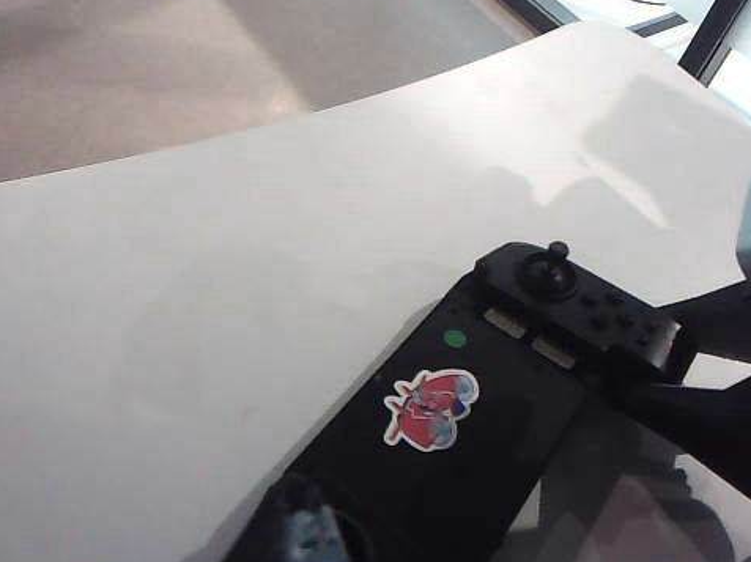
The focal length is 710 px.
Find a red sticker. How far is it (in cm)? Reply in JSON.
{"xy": [433, 400], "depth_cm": 30.4}
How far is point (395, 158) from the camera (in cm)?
44.1
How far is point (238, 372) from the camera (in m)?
0.329
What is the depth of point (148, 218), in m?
0.378
